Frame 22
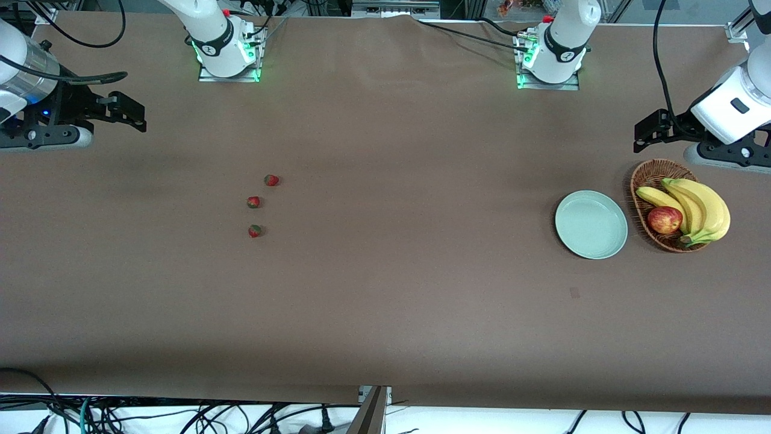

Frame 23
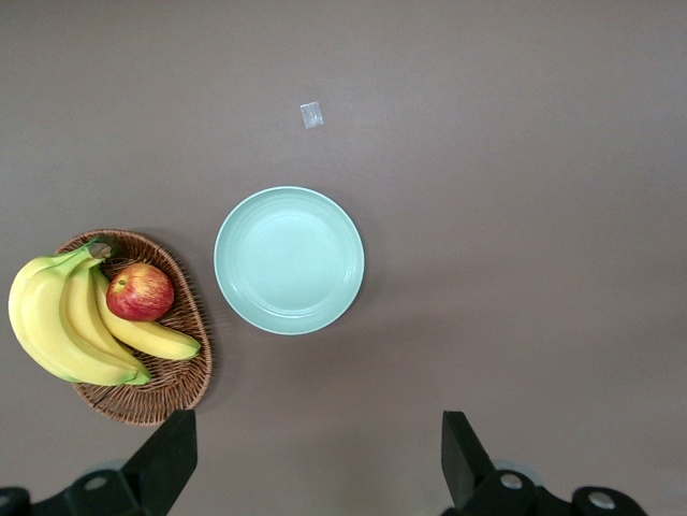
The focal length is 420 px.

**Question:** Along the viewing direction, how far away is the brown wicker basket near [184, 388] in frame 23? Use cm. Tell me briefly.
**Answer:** 58.0 cm.

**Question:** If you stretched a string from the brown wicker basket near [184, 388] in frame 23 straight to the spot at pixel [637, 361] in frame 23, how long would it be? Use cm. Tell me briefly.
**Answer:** Around 64.0 cm.

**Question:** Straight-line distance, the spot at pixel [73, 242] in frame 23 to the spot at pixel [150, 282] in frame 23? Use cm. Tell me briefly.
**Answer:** About 12.0 cm, straight-line.

